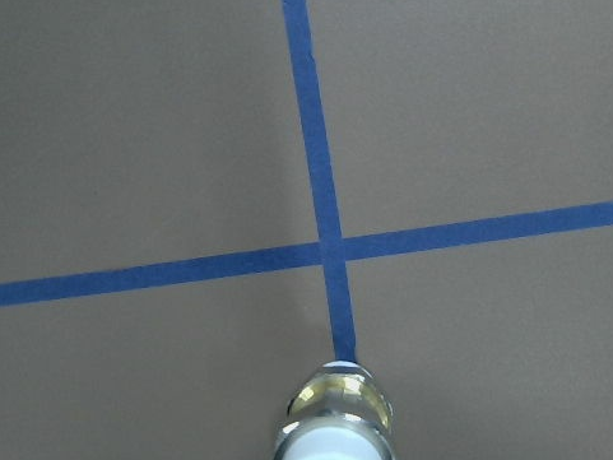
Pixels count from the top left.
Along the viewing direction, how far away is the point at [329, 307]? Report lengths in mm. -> The camera is 255 mm from the point at [329, 307].
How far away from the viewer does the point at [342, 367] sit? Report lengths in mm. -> That's 254 mm.
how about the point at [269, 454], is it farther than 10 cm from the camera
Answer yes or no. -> yes
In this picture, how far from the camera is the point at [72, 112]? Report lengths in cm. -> The point at [72, 112] sits about 25 cm away.
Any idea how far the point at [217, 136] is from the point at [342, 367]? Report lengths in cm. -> Around 11 cm, point to point.
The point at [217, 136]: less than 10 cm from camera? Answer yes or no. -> no
